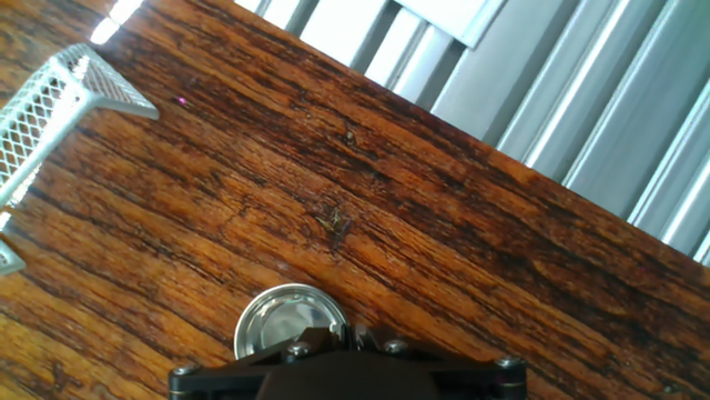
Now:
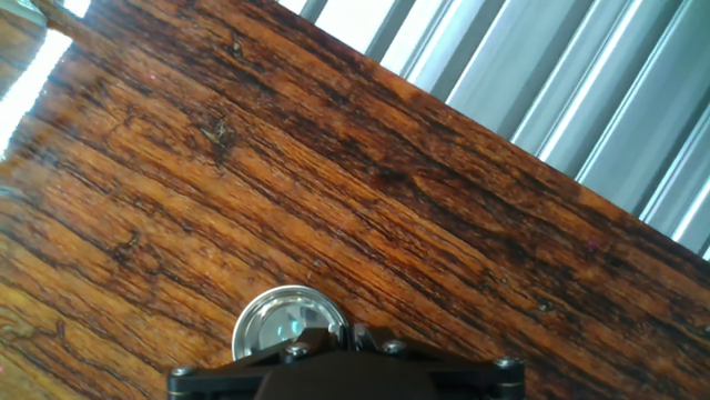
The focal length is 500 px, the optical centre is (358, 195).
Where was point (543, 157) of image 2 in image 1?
[664, 239]
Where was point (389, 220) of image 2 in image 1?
[509, 305]
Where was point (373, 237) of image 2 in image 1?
[493, 323]
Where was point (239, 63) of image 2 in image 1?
[352, 152]
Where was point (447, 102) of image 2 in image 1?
[565, 185]
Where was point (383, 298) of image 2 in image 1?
hidden
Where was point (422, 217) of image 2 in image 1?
[543, 301]
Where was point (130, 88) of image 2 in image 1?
[244, 178]
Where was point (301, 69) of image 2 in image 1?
[415, 155]
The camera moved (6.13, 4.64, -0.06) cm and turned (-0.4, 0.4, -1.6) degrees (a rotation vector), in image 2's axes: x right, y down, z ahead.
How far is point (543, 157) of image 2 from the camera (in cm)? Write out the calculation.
In image 1: (664, 239)
Lens distortion: small
With the camera's turn undone = (664, 239) rotated by (0.4, -0.4, 1.6) degrees = (658, 244)
Disparity in x = 658 - 543 = 115 px
Pixels from centre = 658 - 358 = 300 px
Depth = (focal length · move right - pixels from centre · move ahead) / disparity = (500 · 6.13 - 300 · (-0.06)) / 115 = (3065 - (-18)) / 115 = 3083 / 115 = 26.8 cm
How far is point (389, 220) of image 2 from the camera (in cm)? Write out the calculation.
In image 1: (509, 305)
Lens distortion: small
With the camera's turn undone = (509, 305) rotated by (0.4, -0.4, 1.6) degrees = (502, 305)
Disparity in x = 502 - 389 = 113 px
Pixels from centre = 502 - 358 = 144 px
Depth = (focal length · move right - pixels from centre · move ahead) / disparity = (500 · 6.13 - 144 · (-0.06)) / 113 = (3065 - (-8.64)) / 113 = 3073.64 / 113 = 27.2 cm
